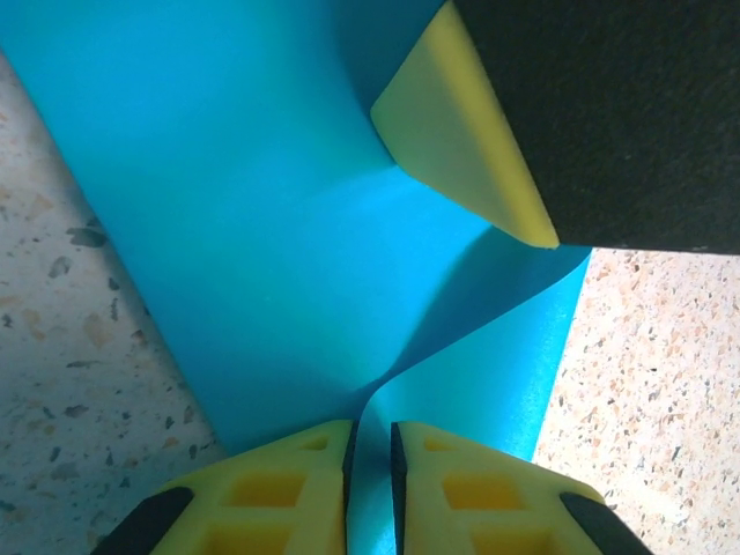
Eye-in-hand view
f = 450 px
Hey, which is nearer the camera, the spot at pixel column 478, row 318 or the spot at pixel column 273, row 360?
The spot at pixel column 273, row 360.

What depth does the camera see the spot at pixel column 318, row 343 at (mm)?
Approximately 88 mm.

Length of the straight line joining the spot at pixel column 273, row 360 and the spot at pixel column 619, row 275 (mm)?
Approximately 102 mm.

ok so the spot at pixel column 619, row 275 and the spot at pixel column 161, row 261, which one is further away from the camera in this shot
The spot at pixel column 619, row 275.

Depth to the spot at pixel column 317, row 450, please. [mm]
Approximately 74 mm.

